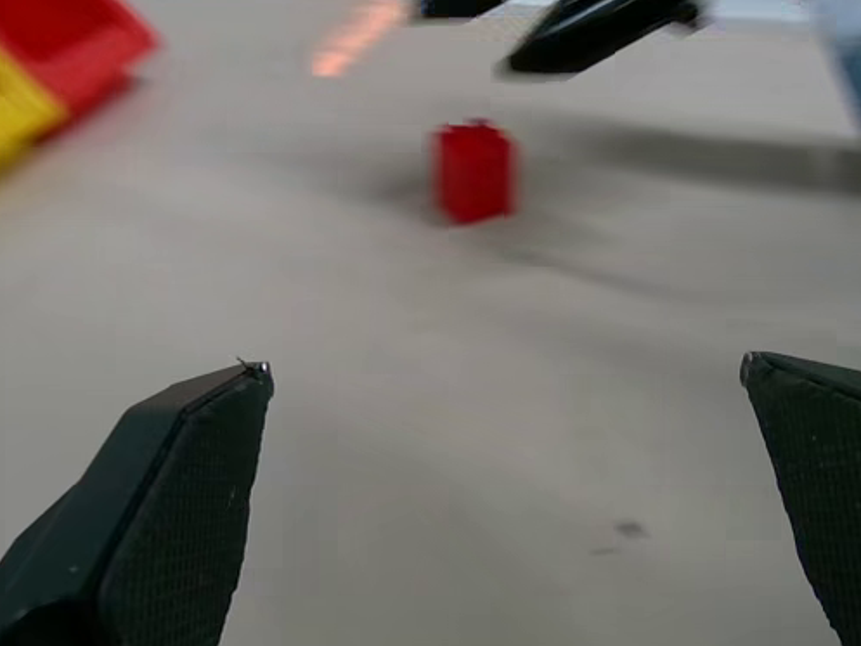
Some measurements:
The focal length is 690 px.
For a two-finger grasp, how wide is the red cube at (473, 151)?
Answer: About 3.6 centimeters across.
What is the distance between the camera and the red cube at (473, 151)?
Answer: I'd say 30.9 centimeters.
